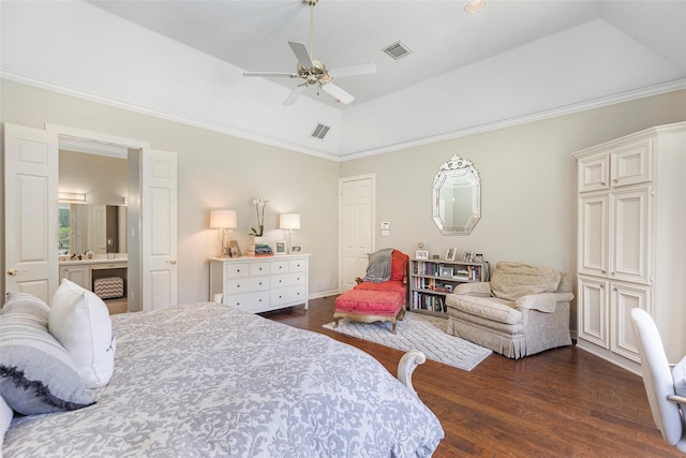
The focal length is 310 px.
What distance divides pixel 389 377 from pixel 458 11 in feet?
11.4

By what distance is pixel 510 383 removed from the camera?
2645 millimetres

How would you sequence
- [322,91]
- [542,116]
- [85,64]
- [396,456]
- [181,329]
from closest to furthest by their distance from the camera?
[396,456]
[181,329]
[85,64]
[542,116]
[322,91]

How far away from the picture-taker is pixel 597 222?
326cm

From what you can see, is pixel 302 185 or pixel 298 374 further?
pixel 302 185

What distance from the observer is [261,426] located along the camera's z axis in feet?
3.22

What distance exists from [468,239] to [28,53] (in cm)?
551

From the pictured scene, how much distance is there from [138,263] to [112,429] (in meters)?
3.61

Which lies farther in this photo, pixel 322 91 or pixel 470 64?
pixel 322 91

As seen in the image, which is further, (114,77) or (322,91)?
(322,91)

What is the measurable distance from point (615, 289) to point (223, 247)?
4649 mm

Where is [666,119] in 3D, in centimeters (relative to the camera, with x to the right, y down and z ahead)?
(333, -113, 321)

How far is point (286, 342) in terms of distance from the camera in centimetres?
163

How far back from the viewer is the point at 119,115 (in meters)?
3.70

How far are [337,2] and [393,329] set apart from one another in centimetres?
363

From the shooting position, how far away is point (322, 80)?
119 inches

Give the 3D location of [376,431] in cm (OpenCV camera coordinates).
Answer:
(13, 79, 121)

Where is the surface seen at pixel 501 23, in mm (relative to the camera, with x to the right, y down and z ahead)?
(1688, -2198, 3326)

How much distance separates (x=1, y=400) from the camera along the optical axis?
34.9 inches

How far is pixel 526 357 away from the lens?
125 inches

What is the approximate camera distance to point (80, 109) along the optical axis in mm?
3434

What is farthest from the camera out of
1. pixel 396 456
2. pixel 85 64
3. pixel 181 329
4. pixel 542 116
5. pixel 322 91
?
pixel 322 91

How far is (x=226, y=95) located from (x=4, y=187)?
2593mm
